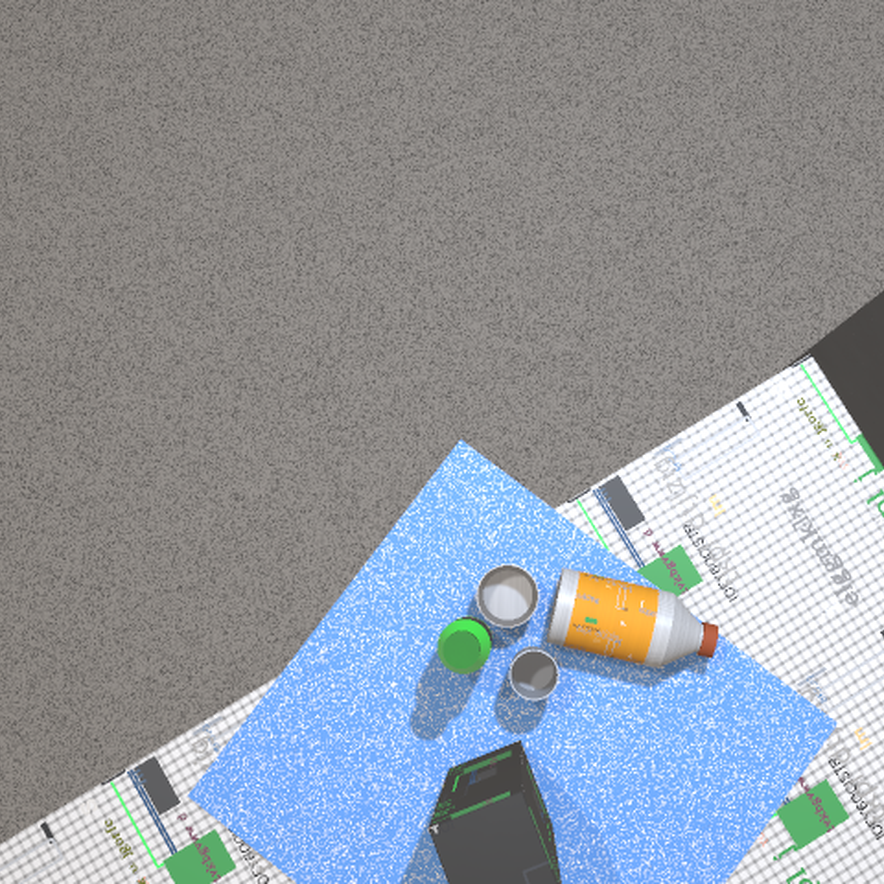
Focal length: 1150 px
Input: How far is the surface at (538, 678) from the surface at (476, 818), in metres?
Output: 0.270
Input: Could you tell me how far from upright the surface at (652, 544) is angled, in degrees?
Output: 90
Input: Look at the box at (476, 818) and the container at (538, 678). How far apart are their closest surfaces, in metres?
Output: 0.044
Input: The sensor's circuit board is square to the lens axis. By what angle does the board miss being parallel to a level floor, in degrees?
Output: 8
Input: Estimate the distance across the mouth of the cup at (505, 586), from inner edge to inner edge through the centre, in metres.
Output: 0.054
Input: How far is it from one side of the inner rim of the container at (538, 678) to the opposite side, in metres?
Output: 0.041
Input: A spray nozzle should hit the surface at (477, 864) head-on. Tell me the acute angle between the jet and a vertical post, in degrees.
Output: 0
